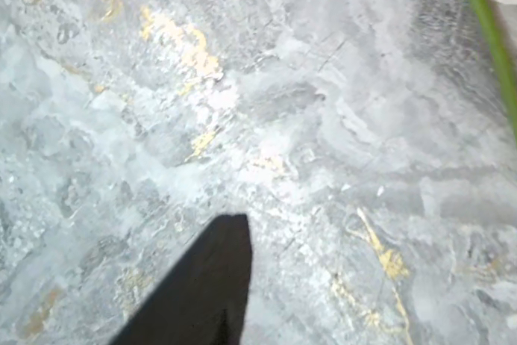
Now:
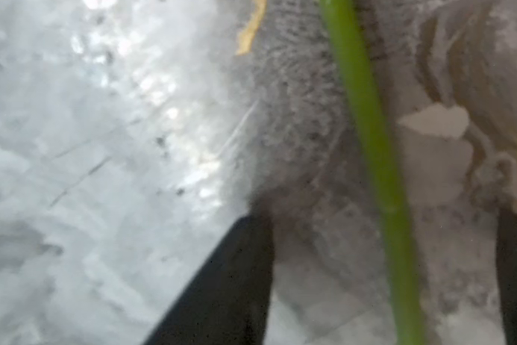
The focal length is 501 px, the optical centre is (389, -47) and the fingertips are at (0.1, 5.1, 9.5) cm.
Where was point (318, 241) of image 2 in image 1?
[458, 78]
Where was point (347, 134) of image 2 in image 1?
[465, 9]
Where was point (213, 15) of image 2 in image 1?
out of view
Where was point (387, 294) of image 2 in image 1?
[504, 111]
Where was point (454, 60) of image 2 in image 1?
out of view
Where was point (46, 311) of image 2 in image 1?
[317, 138]
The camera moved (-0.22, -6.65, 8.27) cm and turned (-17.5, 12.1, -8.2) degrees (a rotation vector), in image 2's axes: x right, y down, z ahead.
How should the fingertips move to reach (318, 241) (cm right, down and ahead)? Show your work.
In image 1: (458, 78)
Lens distortion: small
Without the rotation = (458, 78) rotated by (17.5, -12.1, 8.2) degrees = (344, -77)
Parallax in y = -77 − 241 = -318 px
Pixels from centre = -77 − (-47) = -30 px
Depth = (focal length × move down − pixels from centre × move ahead) / parallax = (501 × (-6.65) − (-30) × 8.27) / (-318) = (-3331.65 − (-248.1)) / (-318) = -3083.55 / (-318) = 9.7 cm
Right of the camera ≈ -1.4 cm
Down from the camera ≈ 5.2 cm
From the fingertips = (right, down, depth) − fingertips = (-1.4, 5.2, 9.7) − (0.1, 5.1, 9.5) = (-1.5, 0.1, 0.2) cm
Between the fingers? yes
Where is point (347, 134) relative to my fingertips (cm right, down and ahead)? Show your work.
In image 1: (465, 9)
Lens distortion: small
Without the rotation = (465, 9) rotated by (17.5, -12.1, 8.2) degrees = (361, -143)
Parallax in y = -143 − 134 = -277 px
Pixels from centre = -143 − (-47) = -96 px
Depth = (focal length × move down − pixels from centre × move ahead) / parallax = (501 × (-6.65) − (-96) × 8.27) / (-277) = (-3331.65 − (-793.92)) / (-277) = -2537.73 / (-277) = 9.2 cm
Right of the camera ≈ -0.8 cm
Down from the camera ≈ 3.1 cm
From the fingertips = (right, down, depth) − fingertips = (-0.8, 3.1, 9.2) − (0.1, 5.1, 9.5) = (-0.9, -2.0, -0.3) cm
Between the fingers? no
